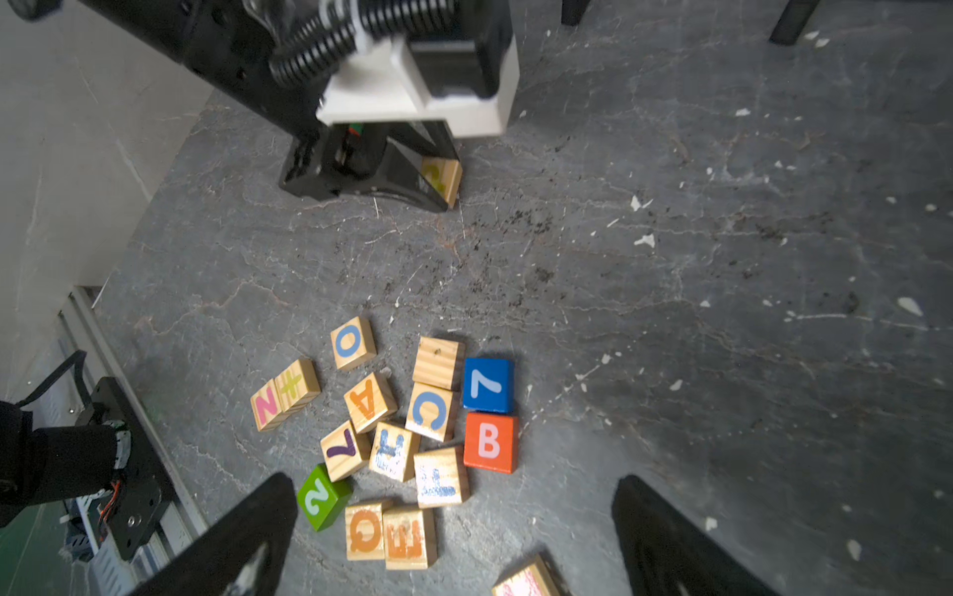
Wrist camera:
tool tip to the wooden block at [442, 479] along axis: 3 inches.
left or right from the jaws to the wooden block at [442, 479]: Left.
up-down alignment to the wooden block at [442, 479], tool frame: 4 inches down.
